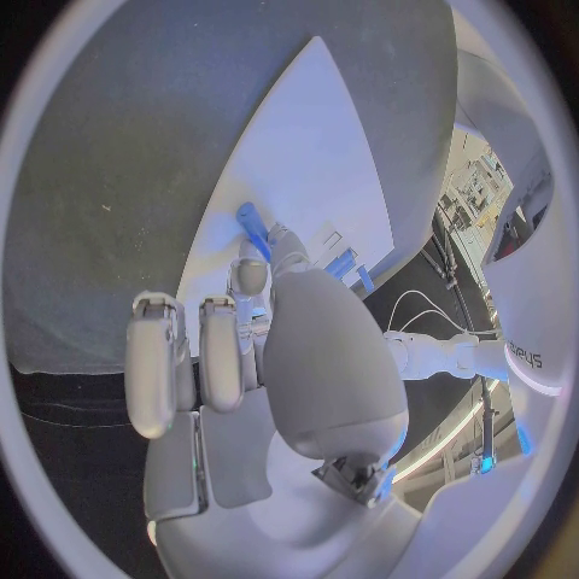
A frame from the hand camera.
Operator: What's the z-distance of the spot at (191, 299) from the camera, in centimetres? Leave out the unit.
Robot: 15.9
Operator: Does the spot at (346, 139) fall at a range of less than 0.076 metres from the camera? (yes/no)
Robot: no
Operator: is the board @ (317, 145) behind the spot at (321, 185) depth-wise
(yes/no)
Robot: no
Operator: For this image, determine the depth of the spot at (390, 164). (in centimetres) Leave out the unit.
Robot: 13.5
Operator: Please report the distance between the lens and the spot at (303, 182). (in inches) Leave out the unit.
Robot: 4.5
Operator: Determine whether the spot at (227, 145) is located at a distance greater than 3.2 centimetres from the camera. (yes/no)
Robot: yes
